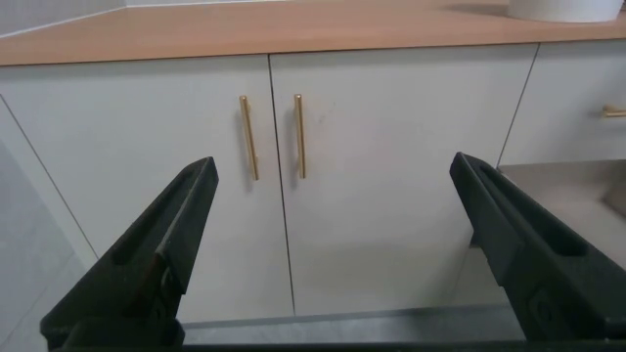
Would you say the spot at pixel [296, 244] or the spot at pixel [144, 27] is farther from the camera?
the spot at pixel [296, 244]

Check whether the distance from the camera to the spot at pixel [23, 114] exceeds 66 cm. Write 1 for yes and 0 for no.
0

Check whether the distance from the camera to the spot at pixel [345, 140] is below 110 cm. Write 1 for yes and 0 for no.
1

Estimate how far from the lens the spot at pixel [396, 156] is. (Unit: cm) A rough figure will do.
approximately 56 cm

